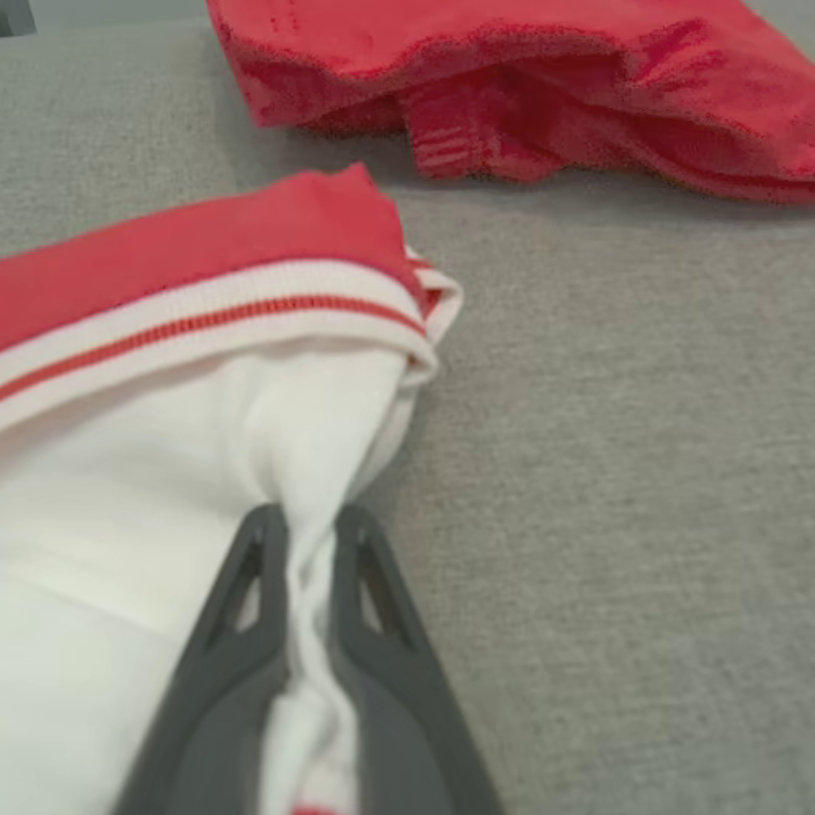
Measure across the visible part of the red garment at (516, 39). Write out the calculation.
True span: about 14.3 cm
Endpoints: (212, 16), (806, 61)
Span in the image = sqrt((806 - 212)^2 + (61 - 16)^2) = 596 px
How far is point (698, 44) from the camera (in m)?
0.171
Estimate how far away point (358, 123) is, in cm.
21.0
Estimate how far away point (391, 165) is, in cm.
21.4
